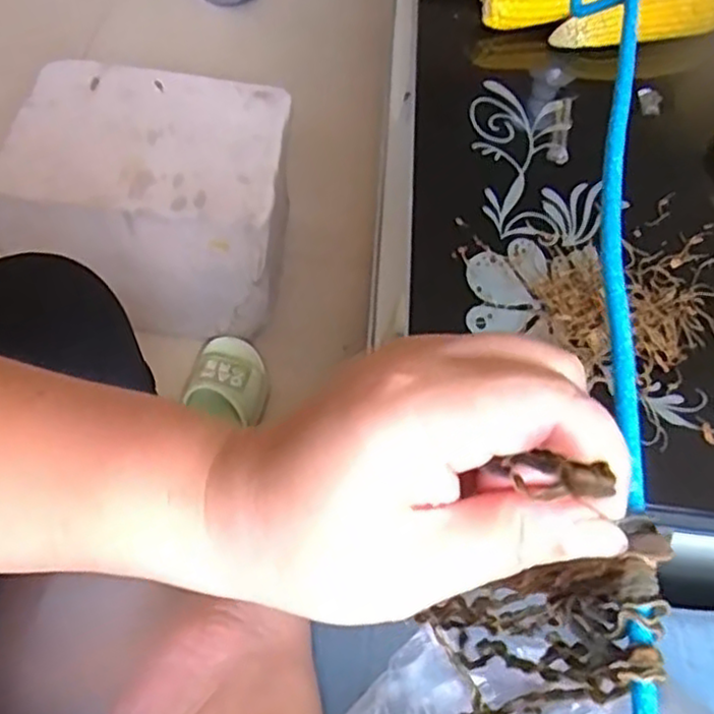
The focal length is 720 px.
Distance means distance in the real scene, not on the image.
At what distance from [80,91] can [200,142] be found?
0.179 m

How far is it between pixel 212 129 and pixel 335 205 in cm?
28.2

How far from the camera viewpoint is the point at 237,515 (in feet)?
0.632

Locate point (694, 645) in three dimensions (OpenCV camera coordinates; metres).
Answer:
(0.210, 0.179, 0.474)

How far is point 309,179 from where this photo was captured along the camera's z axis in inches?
44.55

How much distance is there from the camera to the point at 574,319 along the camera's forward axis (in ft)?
1.650

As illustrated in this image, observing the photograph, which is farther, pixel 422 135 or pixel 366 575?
pixel 422 135

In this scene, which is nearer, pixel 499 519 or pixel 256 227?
pixel 499 519

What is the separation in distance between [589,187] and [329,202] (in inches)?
23.60

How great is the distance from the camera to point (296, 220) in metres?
1.128

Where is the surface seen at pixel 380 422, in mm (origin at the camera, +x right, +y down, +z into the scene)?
(6, 16, 176)

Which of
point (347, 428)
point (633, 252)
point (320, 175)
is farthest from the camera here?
point (320, 175)

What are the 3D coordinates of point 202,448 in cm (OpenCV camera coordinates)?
(-4.5, 2.7, 21.1)

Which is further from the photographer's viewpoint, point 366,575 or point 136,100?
point 136,100

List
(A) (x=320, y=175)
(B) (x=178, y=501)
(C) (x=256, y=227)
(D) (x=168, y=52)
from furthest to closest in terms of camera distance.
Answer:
1. (D) (x=168, y=52)
2. (A) (x=320, y=175)
3. (C) (x=256, y=227)
4. (B) (x=178, y=501)

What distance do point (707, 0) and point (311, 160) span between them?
0.594 meters

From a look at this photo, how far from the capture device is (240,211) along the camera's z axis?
2.776ft

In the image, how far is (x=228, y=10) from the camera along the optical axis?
1462mm

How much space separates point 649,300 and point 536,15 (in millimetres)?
335

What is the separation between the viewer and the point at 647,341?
1.657 feet

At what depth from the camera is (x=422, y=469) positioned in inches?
6.94

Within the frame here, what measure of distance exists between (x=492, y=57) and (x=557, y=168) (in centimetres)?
18.7

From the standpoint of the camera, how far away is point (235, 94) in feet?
3.058
